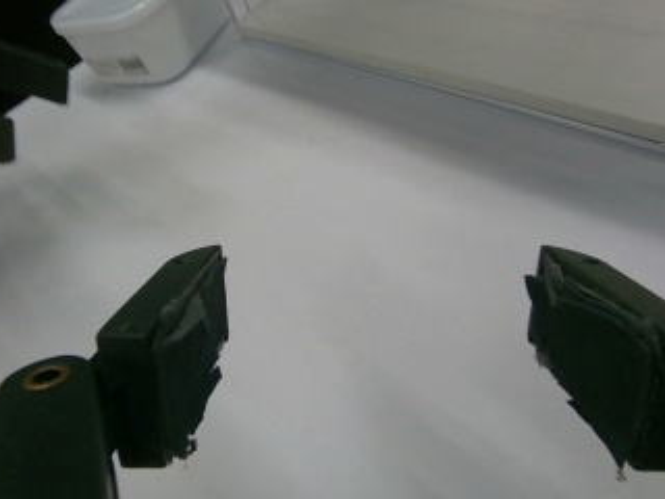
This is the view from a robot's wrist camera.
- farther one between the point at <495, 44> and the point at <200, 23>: The point at <200, 23>.
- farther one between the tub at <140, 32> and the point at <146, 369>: The tub at <140, 32>.
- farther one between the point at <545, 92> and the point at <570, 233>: The point at <545, 92>.
